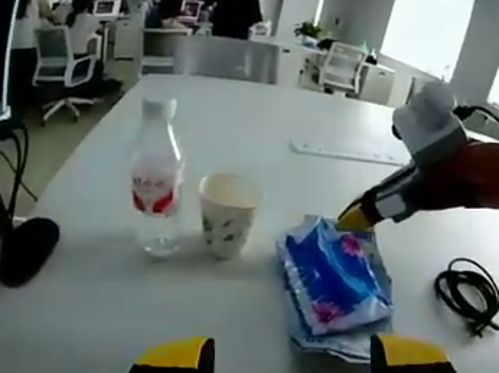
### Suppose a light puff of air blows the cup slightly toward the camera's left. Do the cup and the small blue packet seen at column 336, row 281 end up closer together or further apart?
further apart

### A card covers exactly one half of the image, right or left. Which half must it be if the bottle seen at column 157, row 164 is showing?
right

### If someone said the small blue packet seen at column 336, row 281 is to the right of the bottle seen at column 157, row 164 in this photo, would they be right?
yes

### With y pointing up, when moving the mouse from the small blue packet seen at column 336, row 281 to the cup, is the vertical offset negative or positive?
positive

